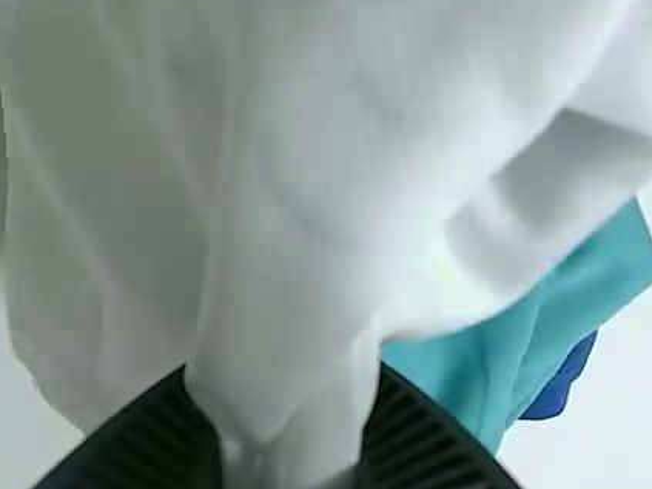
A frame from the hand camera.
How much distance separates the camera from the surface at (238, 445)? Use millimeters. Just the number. 144
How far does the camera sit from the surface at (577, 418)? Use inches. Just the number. 13.4
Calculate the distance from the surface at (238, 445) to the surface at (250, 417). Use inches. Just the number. 0.3
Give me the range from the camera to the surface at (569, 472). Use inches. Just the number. 13.6
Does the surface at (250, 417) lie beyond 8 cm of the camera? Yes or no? Yes.
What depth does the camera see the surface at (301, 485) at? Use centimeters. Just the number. 13.8
